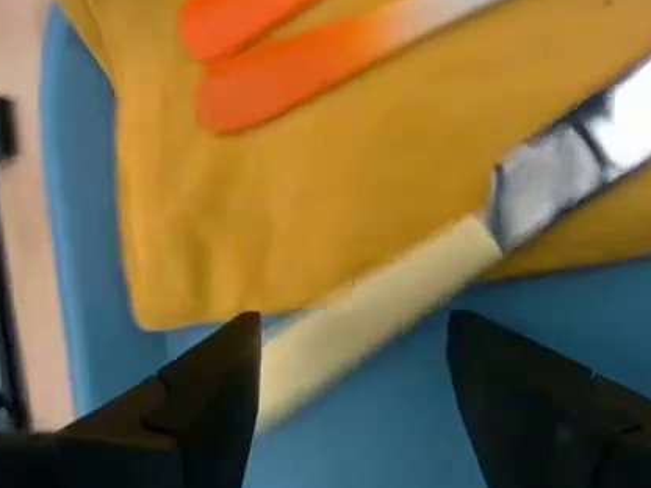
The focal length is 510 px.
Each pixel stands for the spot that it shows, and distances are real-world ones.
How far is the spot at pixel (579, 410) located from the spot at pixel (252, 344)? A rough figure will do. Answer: approx. 2 in
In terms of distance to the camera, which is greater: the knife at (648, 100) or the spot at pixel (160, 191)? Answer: the spot at pixel (160, 191)
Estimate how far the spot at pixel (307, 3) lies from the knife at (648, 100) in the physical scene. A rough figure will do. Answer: approx. 3 in
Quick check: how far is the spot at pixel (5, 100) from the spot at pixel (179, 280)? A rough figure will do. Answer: approx. 5 in
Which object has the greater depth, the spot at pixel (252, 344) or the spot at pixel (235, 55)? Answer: the spot at pixel (235, 55)
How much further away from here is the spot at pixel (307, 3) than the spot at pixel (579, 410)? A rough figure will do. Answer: approx. 2 in
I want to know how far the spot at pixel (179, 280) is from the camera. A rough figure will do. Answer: approx. 5 in
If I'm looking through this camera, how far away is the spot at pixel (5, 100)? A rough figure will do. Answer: approx. 8 in
